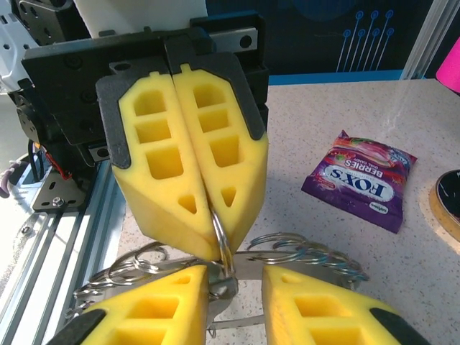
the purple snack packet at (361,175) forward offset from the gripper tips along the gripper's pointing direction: 0.295 meters
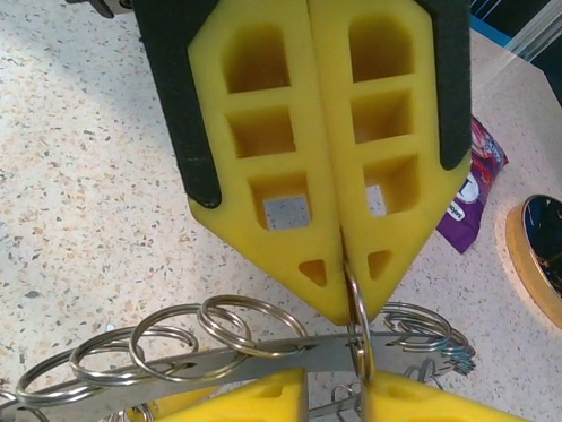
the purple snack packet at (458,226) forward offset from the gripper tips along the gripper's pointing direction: 0.268 meters
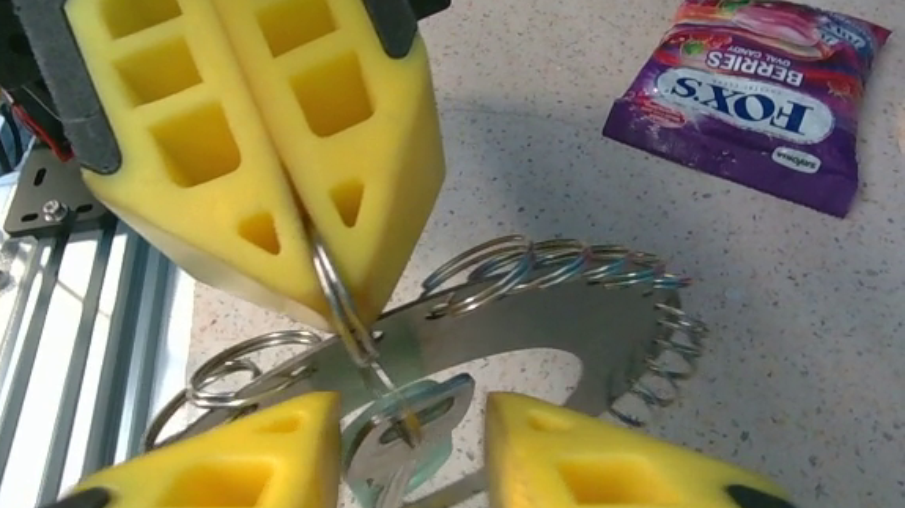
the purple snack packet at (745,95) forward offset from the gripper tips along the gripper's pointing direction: 0.283 meters
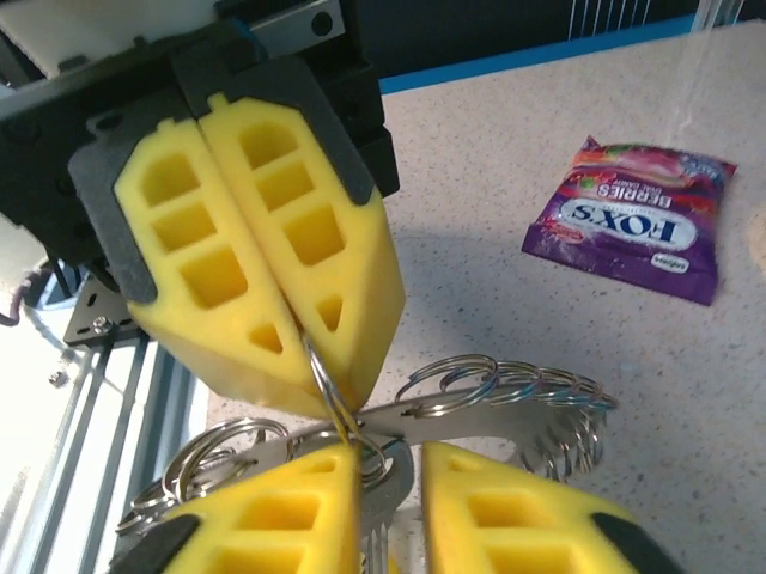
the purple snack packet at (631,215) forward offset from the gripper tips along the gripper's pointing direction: 0.281 meters
